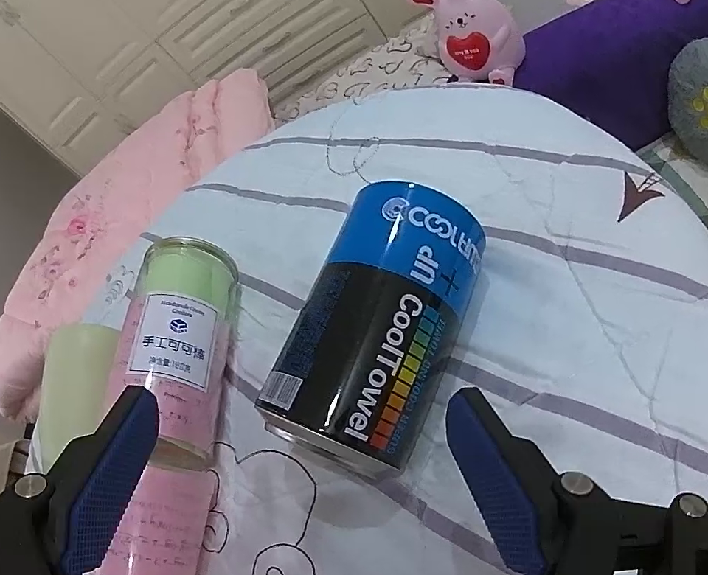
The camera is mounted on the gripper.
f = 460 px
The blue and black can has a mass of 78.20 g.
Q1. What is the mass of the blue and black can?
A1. 78.20 g

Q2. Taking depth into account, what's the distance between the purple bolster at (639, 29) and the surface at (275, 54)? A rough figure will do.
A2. 64 inches.

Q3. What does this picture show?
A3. A gripper is held over a light, striped cloth surface with a blue and black CoolTowel can and a clear jar with a pink and green wrap on it, with a pink plush toy and pale cabinets behind.

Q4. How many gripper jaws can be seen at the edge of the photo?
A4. Two gripper jaws can be seen.

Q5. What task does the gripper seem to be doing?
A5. It seems to be reaching to pick up the can lying between its jaws.

